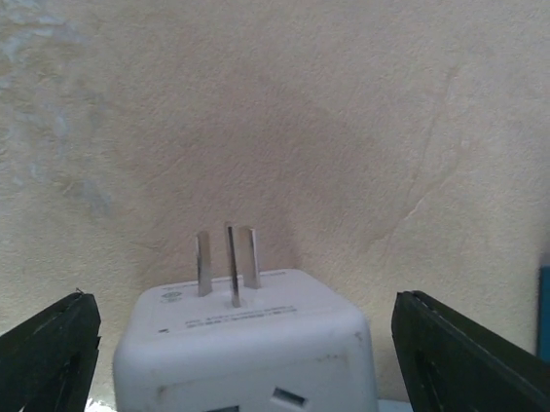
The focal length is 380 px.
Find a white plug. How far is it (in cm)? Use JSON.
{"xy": [275, 344], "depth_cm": 7.7}
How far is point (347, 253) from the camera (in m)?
0.139
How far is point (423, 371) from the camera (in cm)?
8.1
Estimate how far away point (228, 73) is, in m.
0.135
